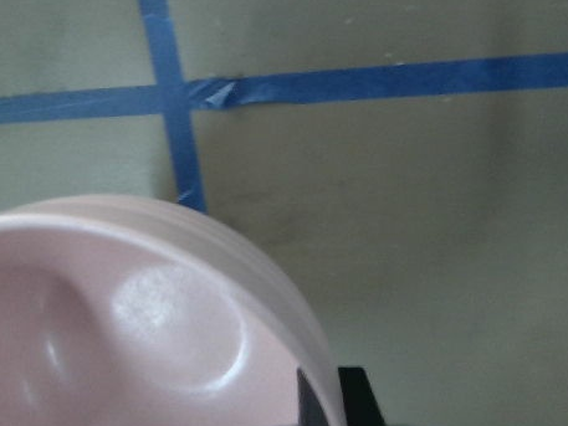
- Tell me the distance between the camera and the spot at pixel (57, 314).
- Depth: 17 centimeters.
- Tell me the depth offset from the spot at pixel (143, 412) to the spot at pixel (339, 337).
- Around 3 centimeters, I think.
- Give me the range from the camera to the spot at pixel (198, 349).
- About 18 centimeters.
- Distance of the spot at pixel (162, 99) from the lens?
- It's about 19 centimeters away.
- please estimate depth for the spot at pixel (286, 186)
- Depth: 20 centimeters.
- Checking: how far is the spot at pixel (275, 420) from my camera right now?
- Close to 17 centimeters.
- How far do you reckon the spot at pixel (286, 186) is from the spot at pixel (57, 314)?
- About 8 centimeters apart.
